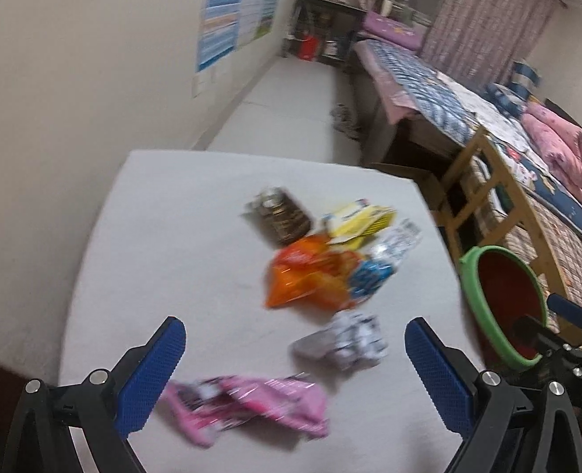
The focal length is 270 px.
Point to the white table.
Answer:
(171, 257)

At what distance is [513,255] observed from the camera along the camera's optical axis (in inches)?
16.24

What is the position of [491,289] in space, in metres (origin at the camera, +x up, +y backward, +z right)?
(-0.114, -0.473, 0.441)

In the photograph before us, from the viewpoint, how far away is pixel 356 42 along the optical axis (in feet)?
6.720

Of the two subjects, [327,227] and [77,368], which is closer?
[77,368]

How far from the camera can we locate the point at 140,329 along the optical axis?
0.244 meters

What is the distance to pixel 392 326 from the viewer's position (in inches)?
12.20

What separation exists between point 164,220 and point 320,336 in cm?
24.1

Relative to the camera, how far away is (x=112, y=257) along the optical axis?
283mm

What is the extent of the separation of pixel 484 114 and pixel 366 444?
5.749 feet

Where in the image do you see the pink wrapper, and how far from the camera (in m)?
(251, 404), 0.196 m

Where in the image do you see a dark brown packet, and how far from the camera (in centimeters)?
(280, 215), 35.8 centimeters

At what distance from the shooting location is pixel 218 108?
3.801ft

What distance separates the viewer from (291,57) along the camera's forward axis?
234.3cm

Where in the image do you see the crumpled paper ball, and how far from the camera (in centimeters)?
(342,341), 24.0 centimeters

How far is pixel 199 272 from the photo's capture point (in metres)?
0.301

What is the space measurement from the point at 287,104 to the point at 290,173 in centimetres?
136.3

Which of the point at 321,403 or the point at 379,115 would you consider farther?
the point at 379,115

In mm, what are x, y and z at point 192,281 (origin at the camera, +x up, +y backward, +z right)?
(-51, -292, -112)

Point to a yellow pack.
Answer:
[360, 219]

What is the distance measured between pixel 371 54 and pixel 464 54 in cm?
171.2

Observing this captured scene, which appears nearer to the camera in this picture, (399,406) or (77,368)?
(77,368)
